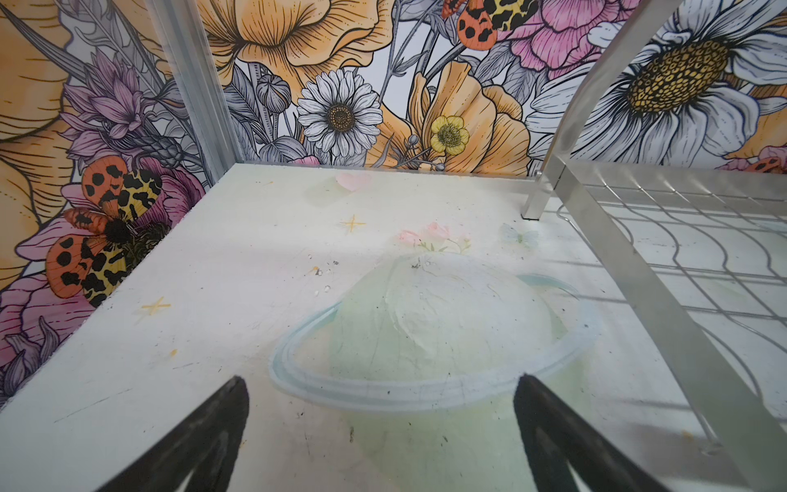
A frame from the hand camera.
For the pale printed planet at column 429, row 324 to switch to the other side of the gripper, must it move left or right in the camera's view?
left
If the pale printed planet at column 429, row 324 were removed, would the number of items to the left of the gripper, from the camera's view, go down?
no
